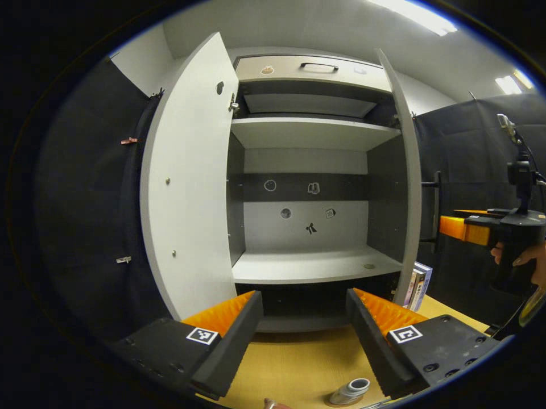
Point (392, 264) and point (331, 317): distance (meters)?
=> ~0.276 meters
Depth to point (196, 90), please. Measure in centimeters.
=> ~21.8 centimeters
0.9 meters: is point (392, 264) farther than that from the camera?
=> no
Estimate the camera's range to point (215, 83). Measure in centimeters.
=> ~27.9 centimeters
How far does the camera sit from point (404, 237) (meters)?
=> ~0.402 meters
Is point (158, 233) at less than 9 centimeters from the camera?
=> no
